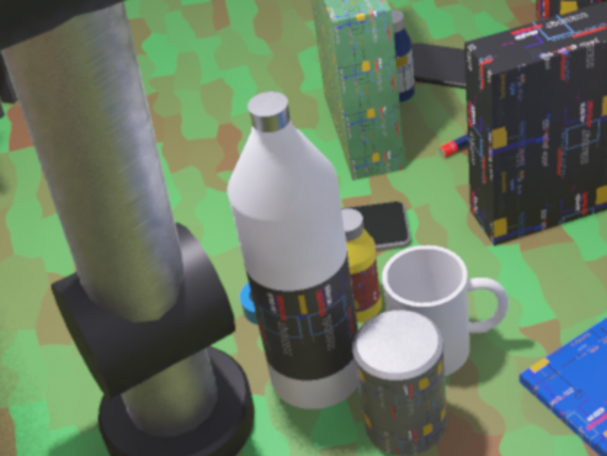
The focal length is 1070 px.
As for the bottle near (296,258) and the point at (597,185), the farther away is the point at (597,185).
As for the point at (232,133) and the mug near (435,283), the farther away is the point at (232,133).
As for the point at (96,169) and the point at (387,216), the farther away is the point at (387,216).
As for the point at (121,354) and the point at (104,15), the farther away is the point at (121,354).
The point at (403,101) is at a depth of 130.0 centimeters.
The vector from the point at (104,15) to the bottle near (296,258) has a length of 28.6 centimeters.
